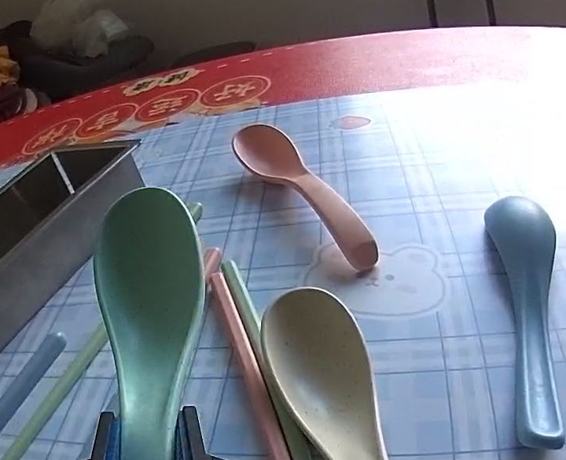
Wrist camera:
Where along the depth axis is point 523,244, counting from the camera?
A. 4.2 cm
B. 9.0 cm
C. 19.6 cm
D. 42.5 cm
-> C.
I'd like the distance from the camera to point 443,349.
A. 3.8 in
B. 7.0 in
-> B.
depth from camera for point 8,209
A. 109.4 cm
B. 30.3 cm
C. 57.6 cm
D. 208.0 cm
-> B.
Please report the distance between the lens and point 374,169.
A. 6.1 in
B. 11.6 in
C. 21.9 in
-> B.
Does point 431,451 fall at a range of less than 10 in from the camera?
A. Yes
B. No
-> A.
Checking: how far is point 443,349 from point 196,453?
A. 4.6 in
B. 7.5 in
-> A.
